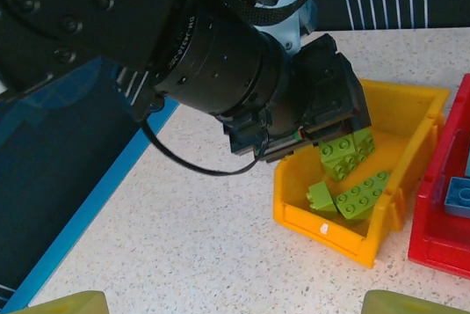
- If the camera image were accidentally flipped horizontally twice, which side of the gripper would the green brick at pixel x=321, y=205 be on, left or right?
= right
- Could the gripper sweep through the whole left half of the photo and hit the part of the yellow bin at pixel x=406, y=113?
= no
